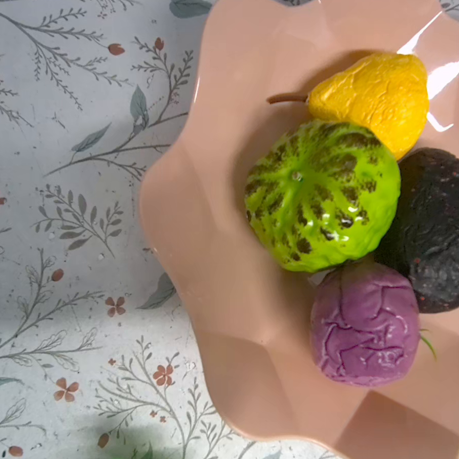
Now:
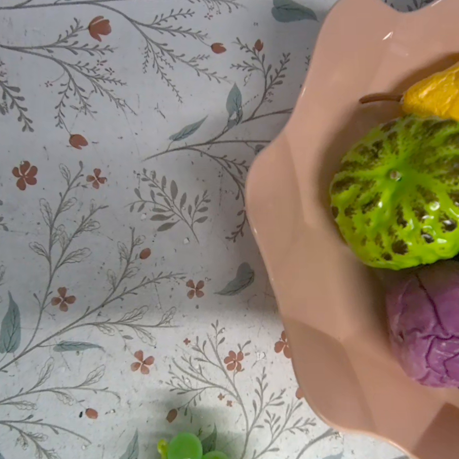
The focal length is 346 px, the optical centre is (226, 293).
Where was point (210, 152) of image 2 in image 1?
[117, 161]
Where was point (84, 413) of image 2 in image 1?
[7, 452]
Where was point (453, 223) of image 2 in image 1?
[349, 219]
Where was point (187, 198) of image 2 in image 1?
[98, 212]
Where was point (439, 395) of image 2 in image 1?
[363, 384]
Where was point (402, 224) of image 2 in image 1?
[303, 222]
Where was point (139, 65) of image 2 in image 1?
[30, 73]
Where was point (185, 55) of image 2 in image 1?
[80, 58]
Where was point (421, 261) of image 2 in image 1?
[329, 260]
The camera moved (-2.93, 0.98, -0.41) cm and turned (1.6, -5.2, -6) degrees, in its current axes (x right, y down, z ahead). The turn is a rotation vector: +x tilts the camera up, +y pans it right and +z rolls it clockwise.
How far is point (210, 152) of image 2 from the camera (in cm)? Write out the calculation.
In image 1: (117, 161)
Lens distortion: small, but non-square pixels can throw off triangulation
Depth by eye ≈ 22.8 cm
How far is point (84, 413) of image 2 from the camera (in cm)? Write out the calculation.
In image 1: (7, 452)
Lens distortion: small, but non-square pixels can throw off triangulation
Depth by eye ≈ 21.4 cm
